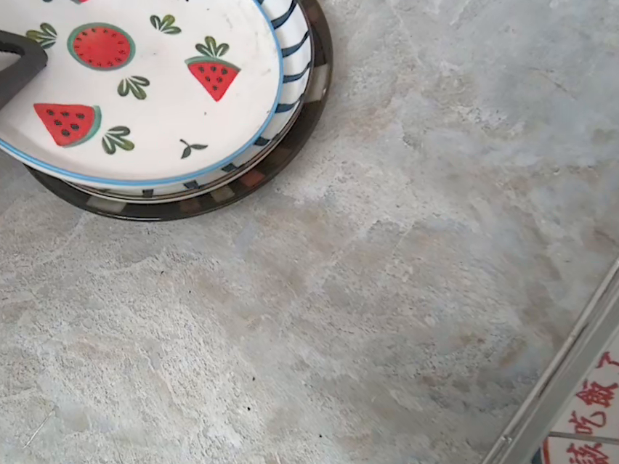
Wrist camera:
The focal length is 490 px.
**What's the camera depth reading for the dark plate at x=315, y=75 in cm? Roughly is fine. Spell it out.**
thirty-three centimetres

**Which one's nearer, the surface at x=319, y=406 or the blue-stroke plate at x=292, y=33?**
the surface at x=319, y=406

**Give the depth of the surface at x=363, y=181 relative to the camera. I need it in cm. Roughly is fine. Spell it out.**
thirty-three centimetres

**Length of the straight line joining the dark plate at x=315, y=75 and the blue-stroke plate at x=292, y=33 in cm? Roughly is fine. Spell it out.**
three centimetres

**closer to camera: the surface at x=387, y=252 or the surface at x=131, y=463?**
the surface at x=131, y=463

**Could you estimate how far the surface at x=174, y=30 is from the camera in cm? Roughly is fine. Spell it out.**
thirty centimetres

